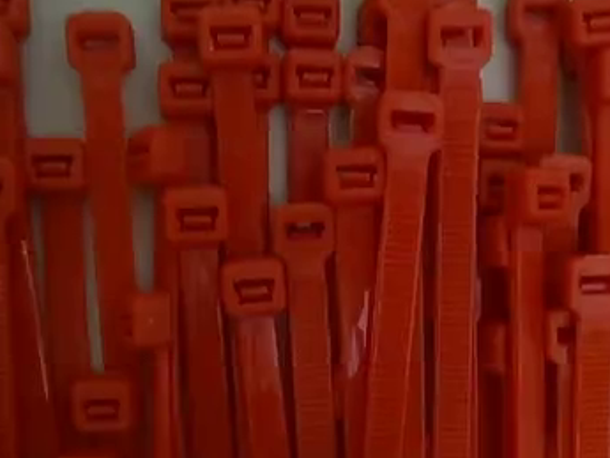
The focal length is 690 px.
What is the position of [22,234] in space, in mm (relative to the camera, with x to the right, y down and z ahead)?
(-42, 1, 103)

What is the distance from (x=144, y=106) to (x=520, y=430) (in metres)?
0.08

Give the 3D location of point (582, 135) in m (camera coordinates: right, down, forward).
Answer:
(0.046, -0.015, 0.115)

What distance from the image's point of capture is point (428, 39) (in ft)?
0.35

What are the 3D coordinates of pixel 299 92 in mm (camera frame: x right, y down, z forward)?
(-1, -21, 109)

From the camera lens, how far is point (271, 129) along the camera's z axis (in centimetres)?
11.3

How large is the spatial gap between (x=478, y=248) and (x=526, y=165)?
0.049 ft

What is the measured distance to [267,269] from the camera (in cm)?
10.3

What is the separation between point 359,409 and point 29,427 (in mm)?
50

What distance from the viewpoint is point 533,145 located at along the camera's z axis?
116mm

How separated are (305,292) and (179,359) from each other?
0.072 feet

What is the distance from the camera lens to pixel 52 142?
0.348 feet

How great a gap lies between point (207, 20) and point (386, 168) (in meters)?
0.03

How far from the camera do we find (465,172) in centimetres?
10.7

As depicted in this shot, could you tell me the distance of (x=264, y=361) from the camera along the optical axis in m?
0.10

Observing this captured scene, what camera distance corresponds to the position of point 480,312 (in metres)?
0.11

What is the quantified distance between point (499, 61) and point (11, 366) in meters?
0.09

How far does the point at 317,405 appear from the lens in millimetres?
105
